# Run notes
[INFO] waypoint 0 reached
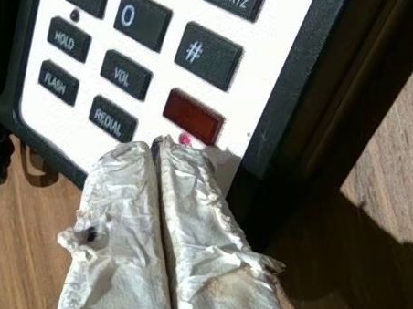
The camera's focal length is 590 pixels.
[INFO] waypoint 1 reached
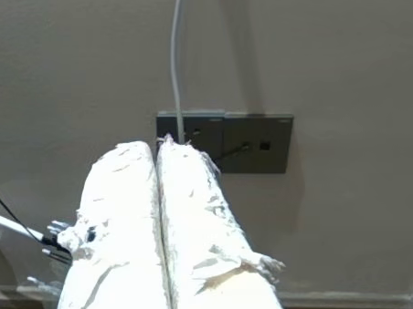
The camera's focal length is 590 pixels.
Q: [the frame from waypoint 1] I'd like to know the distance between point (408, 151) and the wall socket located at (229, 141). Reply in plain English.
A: It comes to 23.3 cm.
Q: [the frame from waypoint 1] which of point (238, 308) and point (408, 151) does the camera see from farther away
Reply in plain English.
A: Point (408, 151) is further.
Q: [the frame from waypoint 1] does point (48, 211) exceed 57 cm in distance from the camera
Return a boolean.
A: true
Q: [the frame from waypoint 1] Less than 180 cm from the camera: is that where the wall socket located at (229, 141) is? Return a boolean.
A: true
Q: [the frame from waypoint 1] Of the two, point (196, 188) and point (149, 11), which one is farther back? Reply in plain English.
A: Point (149, 11) sits farther back.
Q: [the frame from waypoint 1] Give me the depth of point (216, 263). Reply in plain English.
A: 8.6 cm.
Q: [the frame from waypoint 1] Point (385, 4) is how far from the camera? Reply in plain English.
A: It's about 70.7 cm away.
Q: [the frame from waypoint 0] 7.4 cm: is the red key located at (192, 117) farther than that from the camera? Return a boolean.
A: true
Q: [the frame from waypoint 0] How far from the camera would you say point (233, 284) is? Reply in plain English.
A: I'd estimate 8.7 cm.
